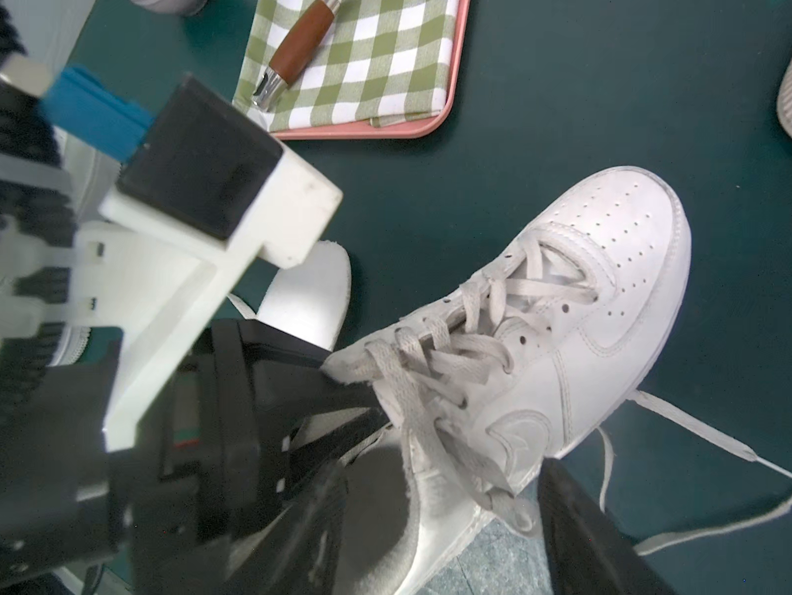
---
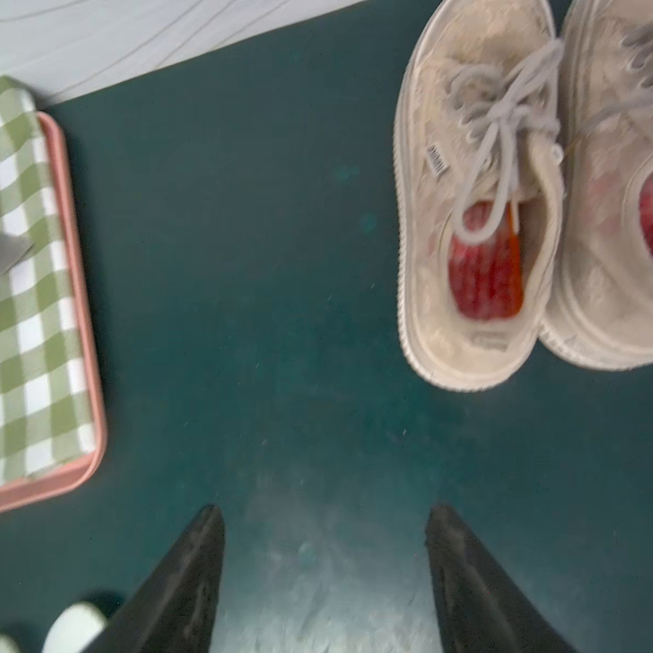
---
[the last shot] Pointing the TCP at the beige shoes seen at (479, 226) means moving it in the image up.
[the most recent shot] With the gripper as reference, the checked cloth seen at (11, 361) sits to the left.
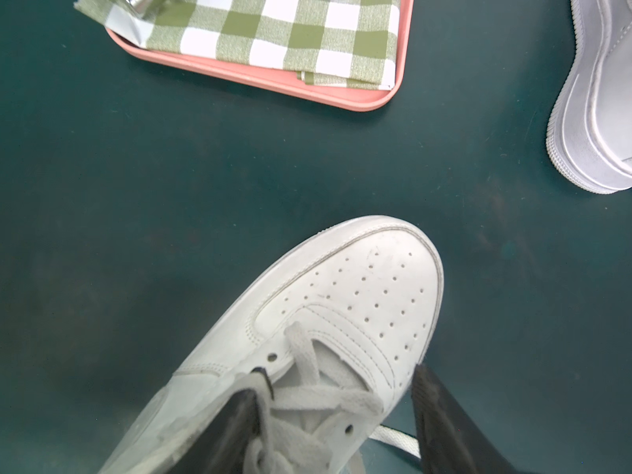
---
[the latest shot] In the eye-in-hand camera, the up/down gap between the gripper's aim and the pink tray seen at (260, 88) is 9.0 centimetres up.
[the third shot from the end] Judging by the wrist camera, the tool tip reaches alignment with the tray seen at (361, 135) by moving up.
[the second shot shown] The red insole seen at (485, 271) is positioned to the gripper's right.
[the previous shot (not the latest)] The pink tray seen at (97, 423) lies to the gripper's left.
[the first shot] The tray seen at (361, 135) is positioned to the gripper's left.
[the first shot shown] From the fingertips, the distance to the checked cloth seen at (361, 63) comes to 35.1 centimetres.
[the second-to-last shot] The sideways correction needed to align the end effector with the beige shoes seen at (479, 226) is 8.2 centimetres to the right.
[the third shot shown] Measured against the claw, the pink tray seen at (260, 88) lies left.
